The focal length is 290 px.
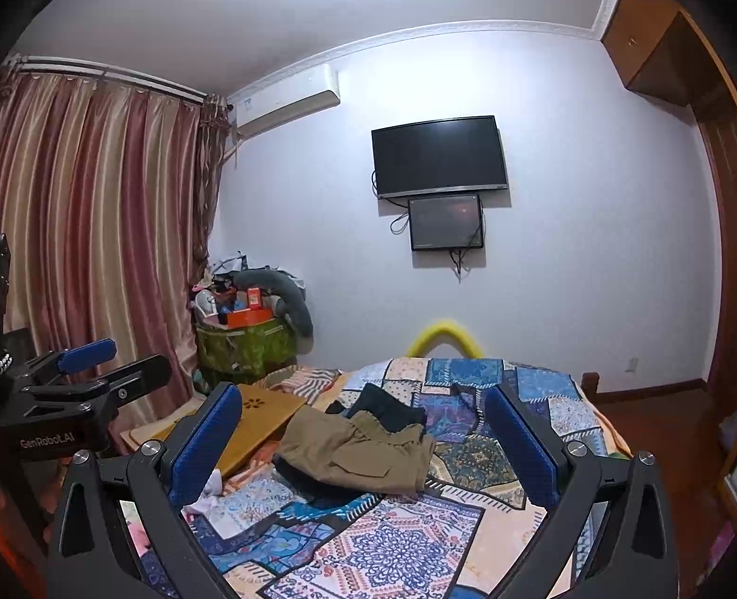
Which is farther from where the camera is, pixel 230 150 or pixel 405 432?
pixel 230 150

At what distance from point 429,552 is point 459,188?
1528mm

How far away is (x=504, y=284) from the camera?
1474 millimetres

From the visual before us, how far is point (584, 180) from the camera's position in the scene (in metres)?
1.203

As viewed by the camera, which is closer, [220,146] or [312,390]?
[312,390]

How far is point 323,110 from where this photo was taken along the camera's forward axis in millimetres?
1670

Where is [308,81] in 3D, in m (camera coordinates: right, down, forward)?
(-0.390, -1.467, 1.521)

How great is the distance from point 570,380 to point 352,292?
1.333 metres

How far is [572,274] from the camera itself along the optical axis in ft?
4.339

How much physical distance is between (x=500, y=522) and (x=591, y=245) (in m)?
1.536

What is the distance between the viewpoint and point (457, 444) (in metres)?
0.534

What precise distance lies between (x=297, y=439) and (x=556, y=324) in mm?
1489

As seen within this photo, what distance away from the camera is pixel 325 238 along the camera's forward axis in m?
1.808

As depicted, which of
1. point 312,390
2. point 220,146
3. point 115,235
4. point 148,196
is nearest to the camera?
point 312,390

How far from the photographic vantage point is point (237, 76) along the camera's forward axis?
1618 millimetres

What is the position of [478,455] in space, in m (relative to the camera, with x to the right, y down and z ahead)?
(0.220, 0.306, 0.486)

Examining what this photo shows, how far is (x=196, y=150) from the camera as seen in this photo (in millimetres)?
1781

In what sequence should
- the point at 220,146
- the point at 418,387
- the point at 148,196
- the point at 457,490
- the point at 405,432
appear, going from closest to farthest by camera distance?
the point at 457,490
the point at 405,432
the point at 418,387
the point at 148,196
the point at 220,146

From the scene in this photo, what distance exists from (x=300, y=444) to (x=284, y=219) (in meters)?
1.663

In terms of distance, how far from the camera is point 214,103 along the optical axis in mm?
1742

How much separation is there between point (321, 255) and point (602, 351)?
1872mm

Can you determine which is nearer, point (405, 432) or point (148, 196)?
point (405, 432)

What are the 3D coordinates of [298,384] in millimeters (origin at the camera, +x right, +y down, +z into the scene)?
(-281, 343, 1115)
